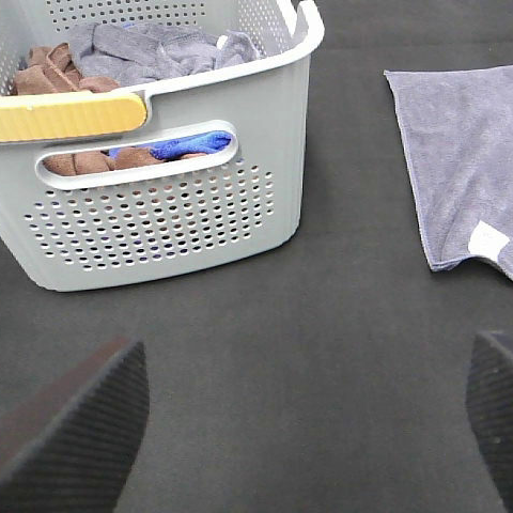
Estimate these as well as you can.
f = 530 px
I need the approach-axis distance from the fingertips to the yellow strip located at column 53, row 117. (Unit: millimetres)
190 millimetres.
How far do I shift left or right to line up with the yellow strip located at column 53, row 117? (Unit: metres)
Left 0.133 metres.
